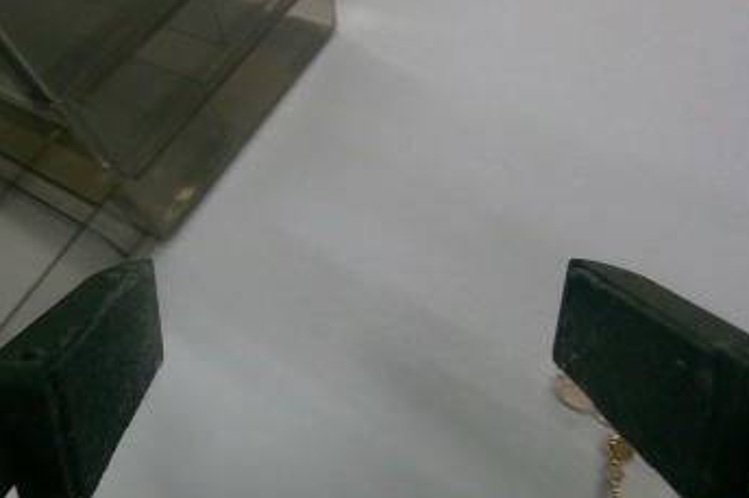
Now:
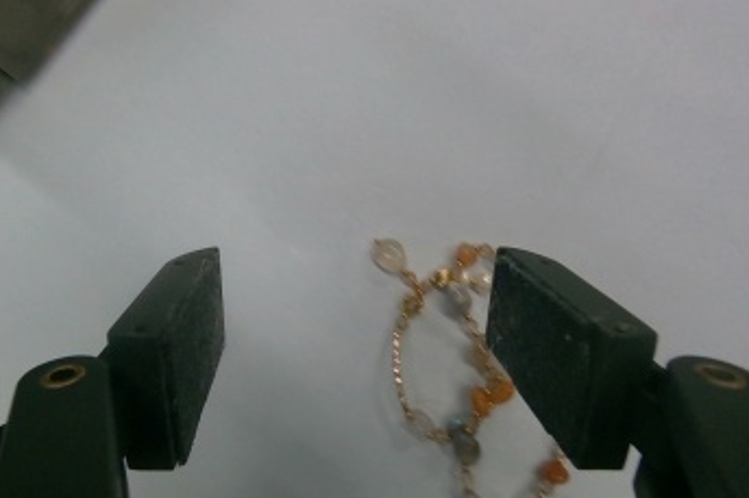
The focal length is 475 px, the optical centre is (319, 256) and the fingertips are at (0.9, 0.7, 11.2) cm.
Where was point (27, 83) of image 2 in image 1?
[168, 240]
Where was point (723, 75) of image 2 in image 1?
out of view
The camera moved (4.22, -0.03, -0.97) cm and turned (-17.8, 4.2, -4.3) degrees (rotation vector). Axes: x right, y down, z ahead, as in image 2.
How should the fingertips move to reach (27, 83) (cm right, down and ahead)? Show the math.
Same point in image 1: (168, 240)
Lens distortion: small
Without the rotation = (168, 240) rotated by (17.8, -4.2, 4.3) degrees = (125, 69)
Shift in x = 125 − 27 = 98 px
Pixels from centre = 125 − 319 = -194 px
Depth = (focal length × move right − pixels from centre × move ahead) / shift = (475 × 4.22 − (-194) × (-0.97)) / 98 = (2004.5 − 188.18) / 98 = 1816.32 / 98 = 18.5 cm
Right of the camera = (x − centre x) × depth / focal length = (27 − 319) × 18.5 / 475 = -11.4 cm
Down from the camera = (y − centre y) × depth / focal length = (83 − 256) × 18.5 / 475 = -6.7 cm
From the fingertips = (right, down, depth) − fingertips = (-11.4, -6.7, 18.5) − (0.9, 0.7, 11.2) = (-12.3, -7.4, 7.3) cm
Would the fingertips close on that exact spot? no
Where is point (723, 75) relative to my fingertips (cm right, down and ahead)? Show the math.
Same point in image 1: out of view, so can't triangulate
Depth by eye ≈ 17.6 cm
Right of the camera ≈ 15.1 cm
Down from the camera ≈ -6.8 cm
From the fingertips = (right, down, depth) − fingertips = (15.1, -6.8, 17.6) − (0.9, 0.7, 11.2) = (14.2, -7.5, 6.4) cm
Would the fingertips close on that exact spot? no
